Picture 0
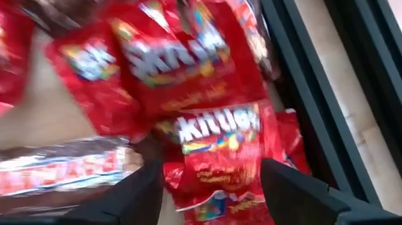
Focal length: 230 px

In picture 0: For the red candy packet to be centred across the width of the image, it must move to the right.
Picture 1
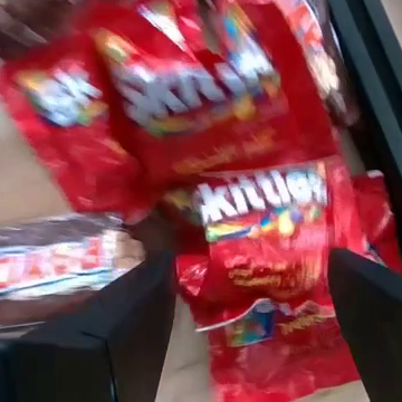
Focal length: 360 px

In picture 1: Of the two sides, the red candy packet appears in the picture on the left.
